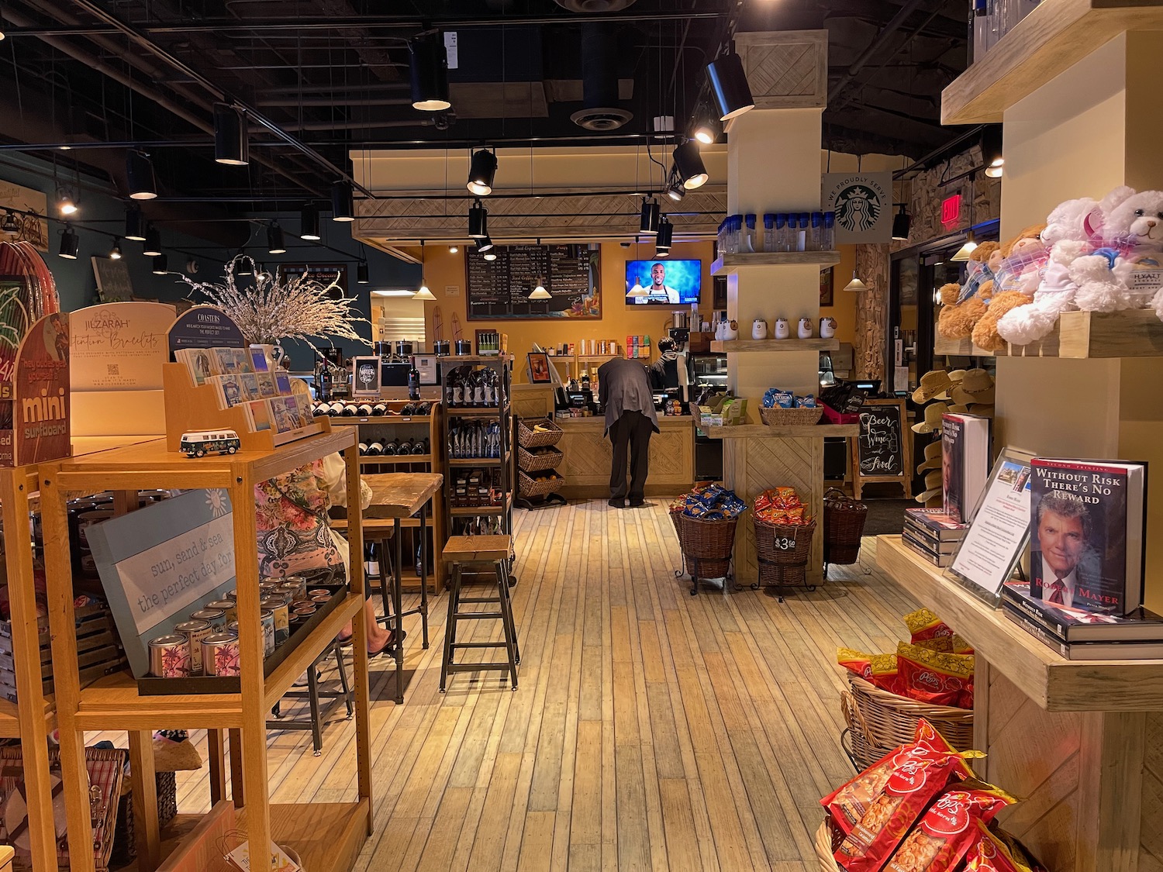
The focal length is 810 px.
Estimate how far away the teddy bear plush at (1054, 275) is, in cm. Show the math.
Opposite edges: (1091, 198), (1021, 345)
Physical size ≈ 28.6 cm
Size in pixels = √((1091 − 1021)² + (345 − 198)²) = 163 px
Depth = focal length × physical size / size in pixels = 810 × 28.6 / 163 = 142.1 cm
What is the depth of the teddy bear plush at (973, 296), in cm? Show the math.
Opposite edges: (989, 241), (946, 337)
Physical size ≈ 23.8 cm
Size in pixels = √((989 − 946)² + (337 − 241)²) = 105 px
Depth = focal length × physical size / size in pixels = 810 × 23.8 / 105 = 183.6 cm
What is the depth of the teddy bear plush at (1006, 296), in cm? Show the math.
Opposite edges: (1032, 225), (991, 351)
Physical size ≈ 25.8 cm
Size in pixels = √((1032 − 991)² + (351 − 225)²) = 133 px
Depth = focal length × physical size / size in pixels = 810 × 25.8 / 133 = 157.1 cm
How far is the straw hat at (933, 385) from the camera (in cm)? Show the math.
Opposite edges: (912, 398), (949, 374)
Physical size ≈ 11.7 cm
Size in pixels = √((949 − 912)² + (398 − 374)²) = 44 px
Depth = focal length × physical size / size in pixels = 810 × 11.7 / 44 = 215.4 cm
